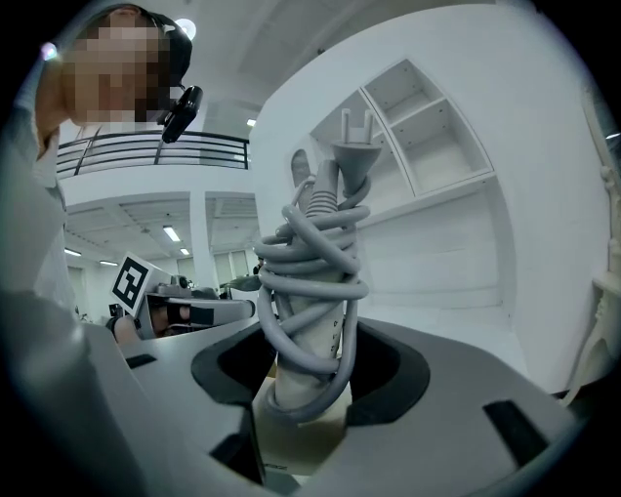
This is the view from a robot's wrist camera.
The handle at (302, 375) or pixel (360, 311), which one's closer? the handle at (302, 375)
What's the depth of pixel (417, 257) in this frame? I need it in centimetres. 64.7 centimetres
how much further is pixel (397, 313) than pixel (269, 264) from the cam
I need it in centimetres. 56.0 centimetres
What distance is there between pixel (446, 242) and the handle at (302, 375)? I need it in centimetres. 78.4 centimetres
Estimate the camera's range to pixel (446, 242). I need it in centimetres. 53.2 centimetres
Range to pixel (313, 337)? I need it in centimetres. 8.2 centimetres
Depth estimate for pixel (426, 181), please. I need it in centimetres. 55.9 centimetres
